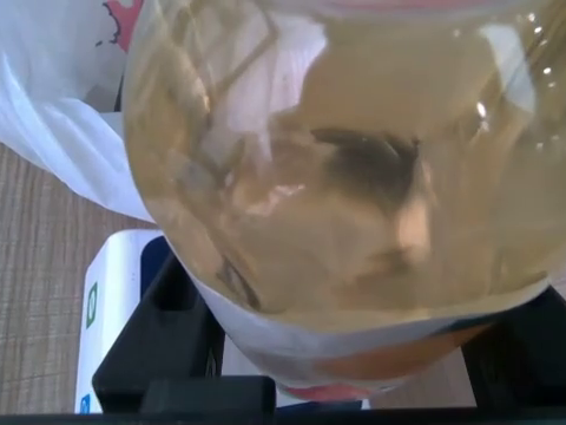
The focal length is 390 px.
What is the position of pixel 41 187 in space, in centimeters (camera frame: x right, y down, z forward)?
(-11.7, -1.2, 19.0)

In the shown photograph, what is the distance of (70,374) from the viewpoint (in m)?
0.159

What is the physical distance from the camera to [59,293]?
0.171 meters

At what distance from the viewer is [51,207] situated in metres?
0.187

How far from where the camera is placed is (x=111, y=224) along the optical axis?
0.651 feet

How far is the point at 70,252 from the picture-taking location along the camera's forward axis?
0.182m

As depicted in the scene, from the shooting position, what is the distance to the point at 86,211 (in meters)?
0.195

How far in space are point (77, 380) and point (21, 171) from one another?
0.102 m

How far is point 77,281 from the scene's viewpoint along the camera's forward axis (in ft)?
0.580

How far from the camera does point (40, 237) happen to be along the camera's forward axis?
0.178m

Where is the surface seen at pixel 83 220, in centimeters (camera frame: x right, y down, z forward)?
(-9.8, 0.4, 19.2)

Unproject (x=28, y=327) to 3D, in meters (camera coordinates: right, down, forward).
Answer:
(-0.103, 0.047, 0.160)

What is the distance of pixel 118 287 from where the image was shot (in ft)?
0.444
